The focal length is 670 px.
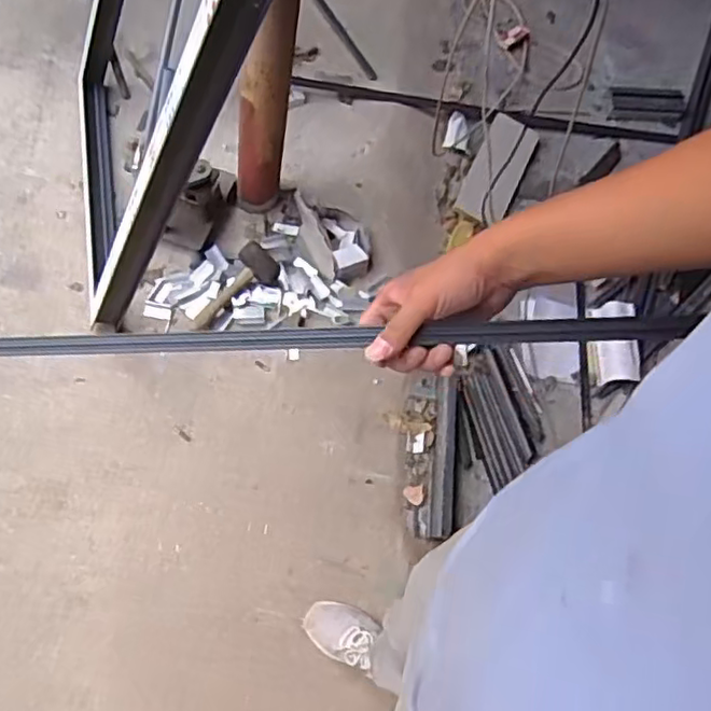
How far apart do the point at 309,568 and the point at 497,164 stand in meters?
1.233

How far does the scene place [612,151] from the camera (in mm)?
2058

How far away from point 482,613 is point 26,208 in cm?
167.0

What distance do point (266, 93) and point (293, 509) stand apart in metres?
0.891

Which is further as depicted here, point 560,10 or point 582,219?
point 560,10

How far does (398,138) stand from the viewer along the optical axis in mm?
1902

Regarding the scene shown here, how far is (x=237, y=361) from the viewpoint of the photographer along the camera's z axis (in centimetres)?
157.4

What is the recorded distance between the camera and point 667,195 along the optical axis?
0.509 metres

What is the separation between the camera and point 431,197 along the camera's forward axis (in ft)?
6.150

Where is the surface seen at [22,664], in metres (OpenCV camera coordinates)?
(-0.690, 0.642, 1.233)

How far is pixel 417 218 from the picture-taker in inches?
71.69

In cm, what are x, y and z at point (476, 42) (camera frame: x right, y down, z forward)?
(32.1, -89.5, 210.6)

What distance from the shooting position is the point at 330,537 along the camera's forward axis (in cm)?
144.5

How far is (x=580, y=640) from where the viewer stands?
26.3cm

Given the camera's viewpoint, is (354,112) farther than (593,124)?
No

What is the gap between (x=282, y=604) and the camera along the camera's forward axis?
1377mm

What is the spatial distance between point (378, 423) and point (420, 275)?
101.2 centimetres

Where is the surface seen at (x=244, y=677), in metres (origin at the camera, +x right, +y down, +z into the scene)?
(-0.234, 0.666, 1.306)

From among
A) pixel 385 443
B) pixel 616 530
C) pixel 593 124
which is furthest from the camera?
pixel 593 124

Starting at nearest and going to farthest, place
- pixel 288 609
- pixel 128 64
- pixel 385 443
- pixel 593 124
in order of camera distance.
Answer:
pixel 288 609 < pixel 385 443 < pixel 128 64 < pixel 593 124

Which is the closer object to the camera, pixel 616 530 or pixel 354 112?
pixel 616 530

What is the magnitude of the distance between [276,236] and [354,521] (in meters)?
0.735

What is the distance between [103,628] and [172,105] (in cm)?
102.4
